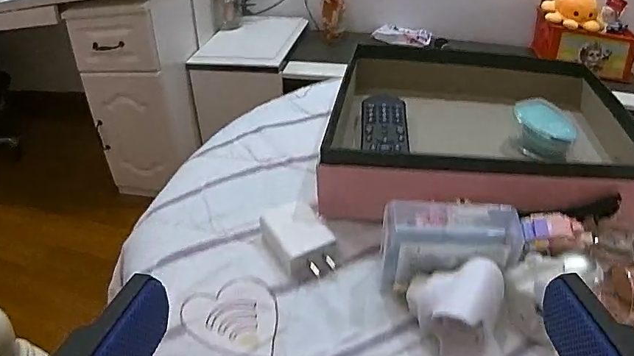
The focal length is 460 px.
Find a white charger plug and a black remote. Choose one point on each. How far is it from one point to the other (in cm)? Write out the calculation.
White charger plug: at (297, 240), depth ≈ 31.2 cm
Black remote: at (384, 122), depth ≈ 43.4 cm
Offset across the image ≈ 11.2 cm
Depth offset = 43.4 − 31.2 = 12.2 cm
Total distance = √(offset across the image² + depth offset²) = √(11.2² + 12.2²) = 16.6 cm
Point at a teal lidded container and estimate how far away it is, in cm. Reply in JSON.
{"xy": [543, 127], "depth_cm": 39.6}
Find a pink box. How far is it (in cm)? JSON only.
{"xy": [480, 188], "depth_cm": 32.2}
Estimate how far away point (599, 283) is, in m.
0.256
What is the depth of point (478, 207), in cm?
28.5
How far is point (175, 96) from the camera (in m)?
1.258
